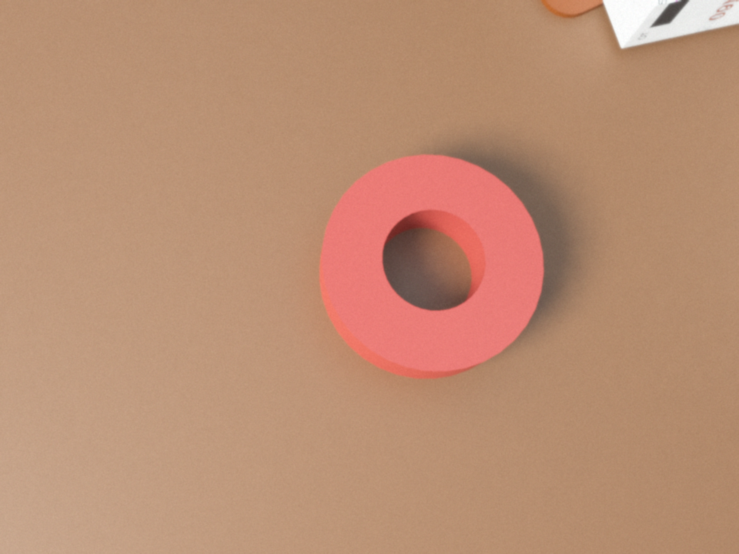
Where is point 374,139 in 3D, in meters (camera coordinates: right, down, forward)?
(0.002, -0.047, 0.269)

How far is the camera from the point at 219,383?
0.801ft

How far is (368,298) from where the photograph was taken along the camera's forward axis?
236 mm

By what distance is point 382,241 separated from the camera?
240mm

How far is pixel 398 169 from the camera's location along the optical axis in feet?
0.809

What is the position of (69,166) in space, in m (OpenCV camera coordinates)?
(-0.097, -0.036, 0.256)

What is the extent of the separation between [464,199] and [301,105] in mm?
67

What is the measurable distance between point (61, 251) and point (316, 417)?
9.6 cm

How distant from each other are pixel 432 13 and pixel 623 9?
0.219 ft

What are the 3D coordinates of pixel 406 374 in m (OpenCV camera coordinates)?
(0.011, 0.030, 0.246)

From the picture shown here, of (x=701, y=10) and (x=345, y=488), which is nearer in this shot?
(x=345, y=488)

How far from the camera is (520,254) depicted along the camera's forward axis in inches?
9.60

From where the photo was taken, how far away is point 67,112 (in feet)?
0.854

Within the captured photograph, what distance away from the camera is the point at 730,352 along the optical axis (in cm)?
26.3

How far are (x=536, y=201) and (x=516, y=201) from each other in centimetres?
2.4

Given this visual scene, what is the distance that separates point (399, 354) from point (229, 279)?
6.1 centimetres

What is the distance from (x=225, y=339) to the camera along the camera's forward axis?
0.248 m

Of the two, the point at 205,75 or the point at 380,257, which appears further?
the point at 205,75

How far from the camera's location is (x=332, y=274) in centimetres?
23.6
